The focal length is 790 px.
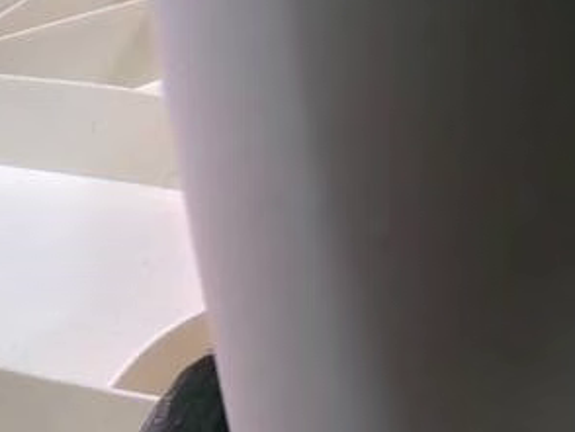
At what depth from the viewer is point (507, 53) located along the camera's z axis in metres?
0.04

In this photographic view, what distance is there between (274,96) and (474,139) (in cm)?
1.3

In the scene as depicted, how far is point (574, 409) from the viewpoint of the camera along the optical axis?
0.05m

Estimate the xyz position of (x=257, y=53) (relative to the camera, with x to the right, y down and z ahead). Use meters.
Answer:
(-0.002, -0.010, 0.051)

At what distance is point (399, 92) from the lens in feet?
0.15

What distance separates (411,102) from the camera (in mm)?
46

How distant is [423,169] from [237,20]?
0.049ft

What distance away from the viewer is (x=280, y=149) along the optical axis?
5.2cm

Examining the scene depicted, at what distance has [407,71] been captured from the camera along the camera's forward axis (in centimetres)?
4.5

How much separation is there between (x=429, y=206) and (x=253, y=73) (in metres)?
0.01

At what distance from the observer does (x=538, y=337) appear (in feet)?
0.16

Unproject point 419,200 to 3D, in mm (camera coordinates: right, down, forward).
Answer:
(8, -1, 48)

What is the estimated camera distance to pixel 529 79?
1.68 inches

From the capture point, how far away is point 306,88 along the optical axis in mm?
49

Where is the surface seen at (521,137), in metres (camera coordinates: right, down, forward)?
(0.013, -0.004, 0.044)
